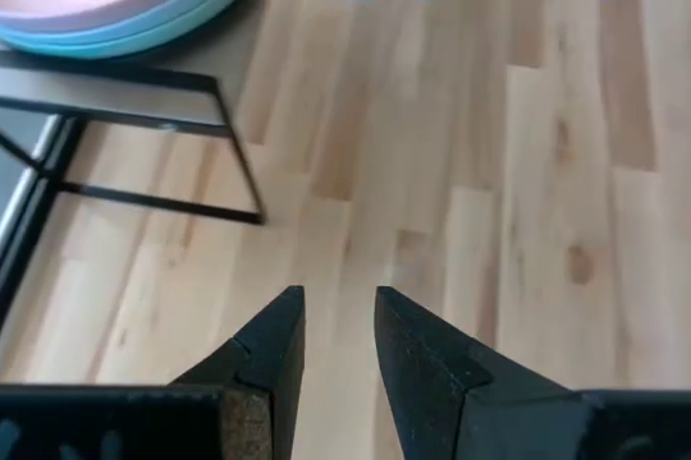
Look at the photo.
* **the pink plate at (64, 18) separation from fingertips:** 188 millimetres
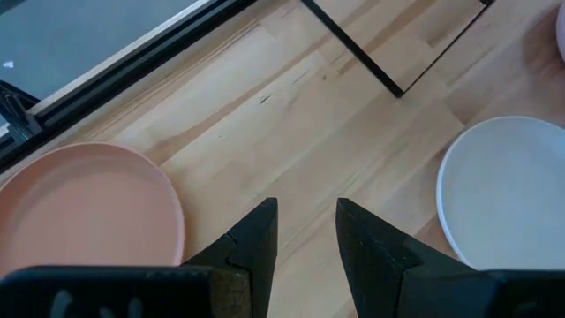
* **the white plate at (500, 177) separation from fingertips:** 299 millimetres
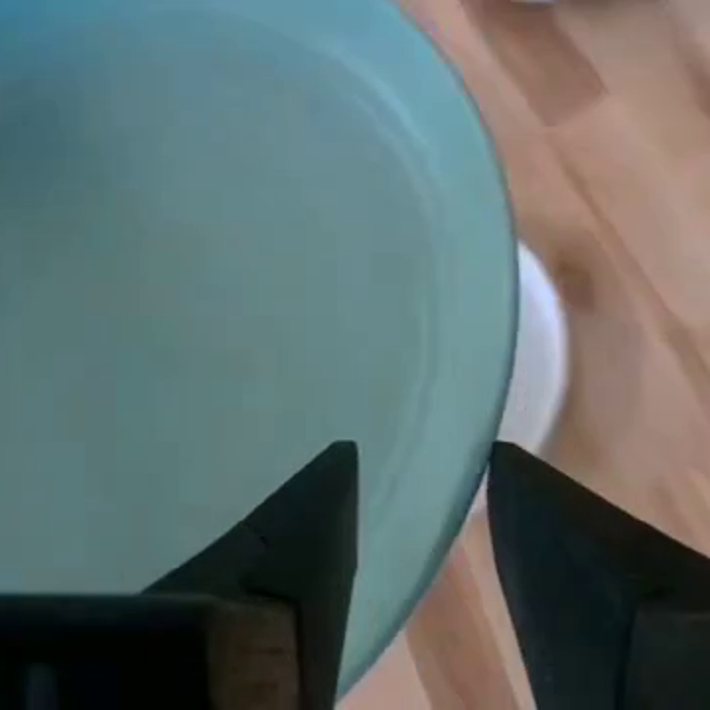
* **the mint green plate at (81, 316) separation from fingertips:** 109 millimetres
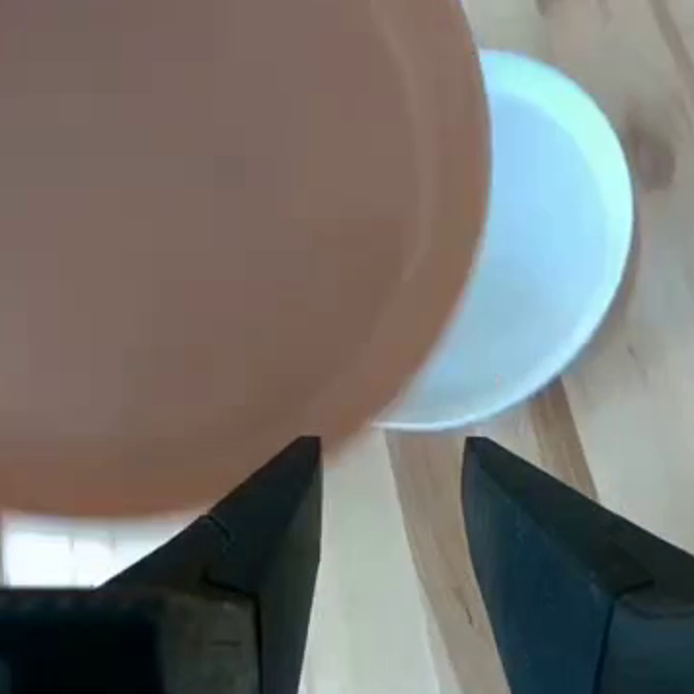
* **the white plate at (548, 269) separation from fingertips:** 207 millimetres
